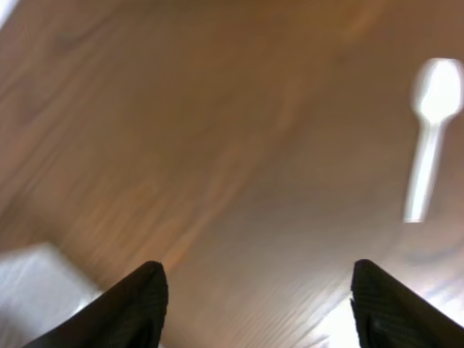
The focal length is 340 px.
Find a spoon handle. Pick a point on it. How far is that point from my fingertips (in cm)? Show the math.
Where the fingertips would meet: pixel (252, 287), depth ≈ 9.5 cm
Spoon handle: pixel (429, 144), depth ≈ 34.1 cm
Ahead = object depth − fingertip depth = 34.1 − 9.5 = 24.6 cm
Right of the fingertips ≈ 18.0 cm
Down from the fingertips ≈ -5.6 cm
Total distance = √(ahead² + right² + down²) = √(24.6² + 18.0² + (-5.6)²) = 31.0 cm
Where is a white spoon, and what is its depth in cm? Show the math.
Location: (440, 87)
Opposite edges: (414, 222), (447, 59)
Size in the image = √((447 − 414)² + (222 − 59)²) = 166 px
True size ≈ 16.8 cm
Depth = focal length × true size ÷ size in the image = 340 × 16.8 ÷ 166 = 34.4 cm
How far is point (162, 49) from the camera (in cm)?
37.6
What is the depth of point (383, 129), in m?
0.346
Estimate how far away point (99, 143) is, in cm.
39.4
